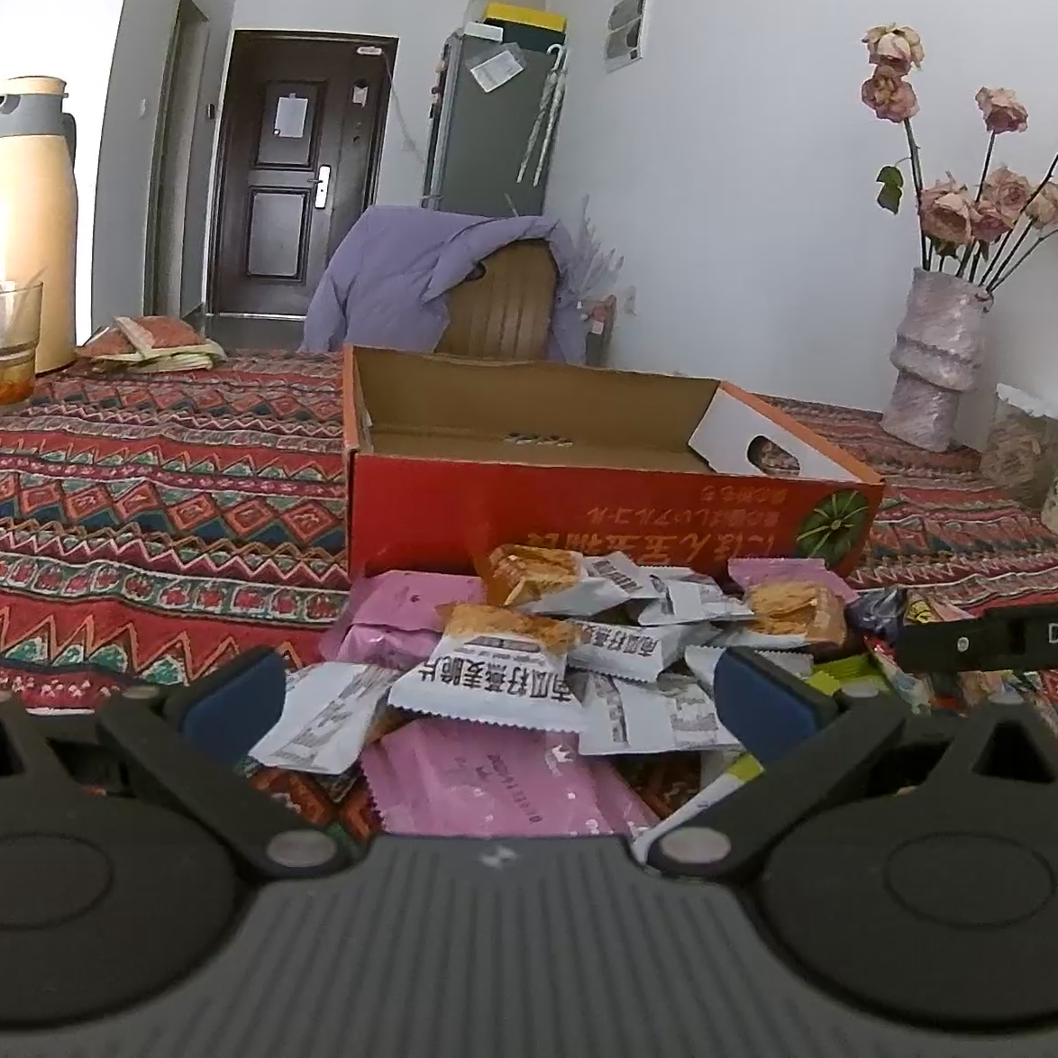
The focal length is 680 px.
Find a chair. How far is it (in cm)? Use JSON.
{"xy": [499, 297], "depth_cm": 131.0}
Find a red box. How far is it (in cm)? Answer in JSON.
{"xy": [598, 509], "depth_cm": 33.4}
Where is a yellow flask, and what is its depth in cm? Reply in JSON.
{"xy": [23, 221], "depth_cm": 49.3}
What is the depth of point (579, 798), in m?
0.196
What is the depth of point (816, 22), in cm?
109.2
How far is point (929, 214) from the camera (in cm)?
60.4
